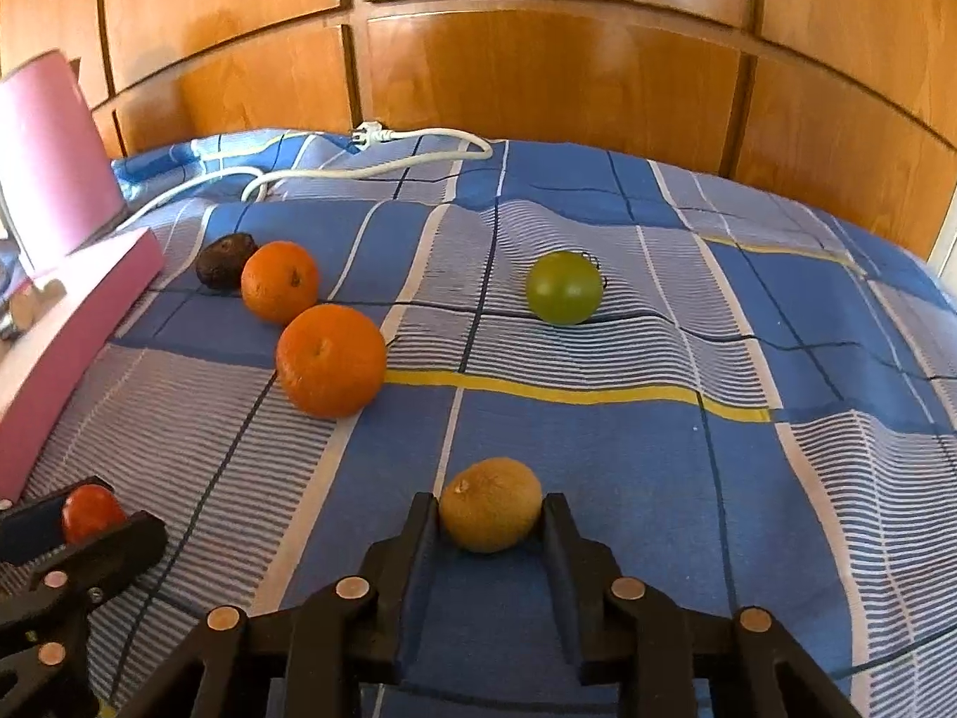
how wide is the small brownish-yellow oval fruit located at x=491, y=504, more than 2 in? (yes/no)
No

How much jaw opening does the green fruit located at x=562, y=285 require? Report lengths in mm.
33 mm

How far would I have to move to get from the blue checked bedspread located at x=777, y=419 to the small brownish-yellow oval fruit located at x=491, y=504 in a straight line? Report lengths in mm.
125 mm

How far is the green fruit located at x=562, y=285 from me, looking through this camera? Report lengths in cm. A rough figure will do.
17 cm

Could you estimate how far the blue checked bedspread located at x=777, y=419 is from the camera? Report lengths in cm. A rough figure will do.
15 cm

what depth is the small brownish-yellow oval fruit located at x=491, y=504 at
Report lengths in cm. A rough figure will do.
11 cm

